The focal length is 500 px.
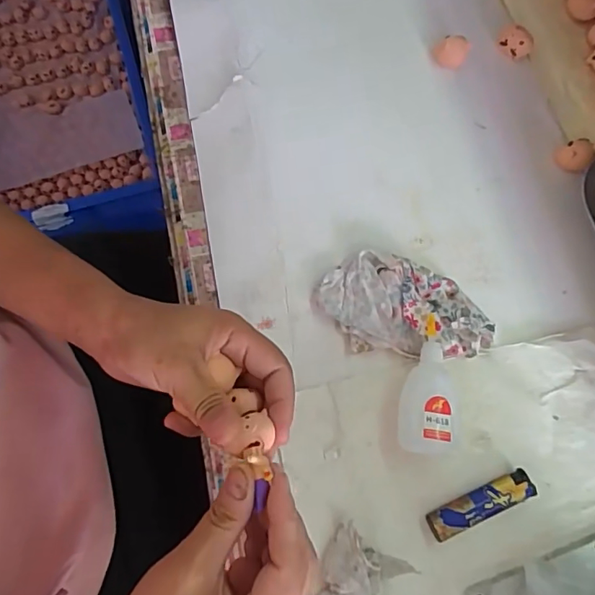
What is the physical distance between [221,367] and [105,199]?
62.3 cm

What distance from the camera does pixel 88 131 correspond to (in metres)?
0.955

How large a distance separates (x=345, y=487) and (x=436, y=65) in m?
0.369

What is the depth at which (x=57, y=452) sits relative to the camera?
0.378 meters

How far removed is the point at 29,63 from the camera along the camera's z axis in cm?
95.8

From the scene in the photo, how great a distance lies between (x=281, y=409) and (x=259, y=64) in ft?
0.972

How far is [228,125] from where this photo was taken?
417 mm

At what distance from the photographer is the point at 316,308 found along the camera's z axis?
1.301 feet

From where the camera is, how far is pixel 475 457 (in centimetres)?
38.8

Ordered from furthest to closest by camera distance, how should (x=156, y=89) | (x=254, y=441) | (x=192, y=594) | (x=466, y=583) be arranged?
(x=156, y=89) → (x=466, y=583) → (x=254, y=441) → (x=192, y=594)

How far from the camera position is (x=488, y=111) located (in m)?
0.450

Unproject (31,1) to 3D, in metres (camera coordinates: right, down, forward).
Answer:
(-0.570, -0.635, 0.995)

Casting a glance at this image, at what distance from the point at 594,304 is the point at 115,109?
0.904 meters

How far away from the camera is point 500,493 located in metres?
0.379

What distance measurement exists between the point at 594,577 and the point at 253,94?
17.60 inches

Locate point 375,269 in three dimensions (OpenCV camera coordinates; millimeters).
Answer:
(61, -23, 401)

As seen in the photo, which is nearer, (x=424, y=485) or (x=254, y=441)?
(x=254, y=441)

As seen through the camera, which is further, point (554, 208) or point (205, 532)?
point (554, 208)

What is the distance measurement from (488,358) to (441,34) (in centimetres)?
29.0

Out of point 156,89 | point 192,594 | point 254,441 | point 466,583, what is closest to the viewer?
point 192,594

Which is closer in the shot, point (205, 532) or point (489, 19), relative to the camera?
point (205, 532)

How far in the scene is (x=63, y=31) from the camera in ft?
3.246

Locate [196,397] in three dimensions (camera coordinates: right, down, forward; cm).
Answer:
(-5.8, 5.7, 28.4)
